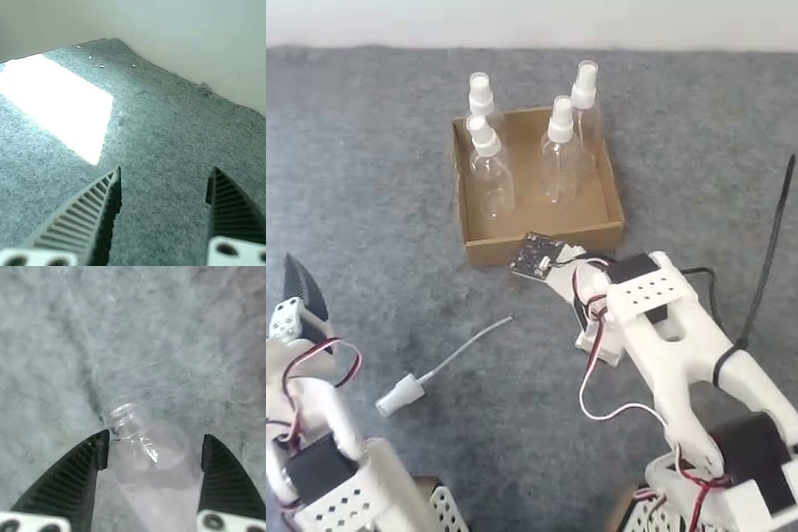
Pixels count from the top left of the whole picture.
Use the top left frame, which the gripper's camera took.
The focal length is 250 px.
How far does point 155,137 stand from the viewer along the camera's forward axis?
1.051 feet

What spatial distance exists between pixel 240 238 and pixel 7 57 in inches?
42.32

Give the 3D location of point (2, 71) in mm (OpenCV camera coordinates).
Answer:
(-187, -88, 373)

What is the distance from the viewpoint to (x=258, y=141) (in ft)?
1.16

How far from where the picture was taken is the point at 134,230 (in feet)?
0.75

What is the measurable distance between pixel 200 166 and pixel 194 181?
27mm

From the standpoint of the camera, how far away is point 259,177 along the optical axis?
30.6 centimetres

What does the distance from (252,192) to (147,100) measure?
7.42 inches

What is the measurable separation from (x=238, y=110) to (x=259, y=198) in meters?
0.16

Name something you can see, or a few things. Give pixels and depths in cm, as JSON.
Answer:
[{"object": "white wall", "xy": [220, 44], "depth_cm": 43.6}]

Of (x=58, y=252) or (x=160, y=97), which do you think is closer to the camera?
(x=58, y=252)

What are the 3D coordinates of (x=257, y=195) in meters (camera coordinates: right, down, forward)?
(0.147, 0.073, 0.287)

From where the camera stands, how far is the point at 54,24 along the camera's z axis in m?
0.69

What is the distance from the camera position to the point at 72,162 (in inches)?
10.84

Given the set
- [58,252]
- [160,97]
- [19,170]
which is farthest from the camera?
[160,97]

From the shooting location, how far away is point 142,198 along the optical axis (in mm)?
254

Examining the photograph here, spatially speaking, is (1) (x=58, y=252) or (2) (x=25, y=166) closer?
(1) (x=58, y=252)

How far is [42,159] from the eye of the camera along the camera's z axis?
0.27 metres
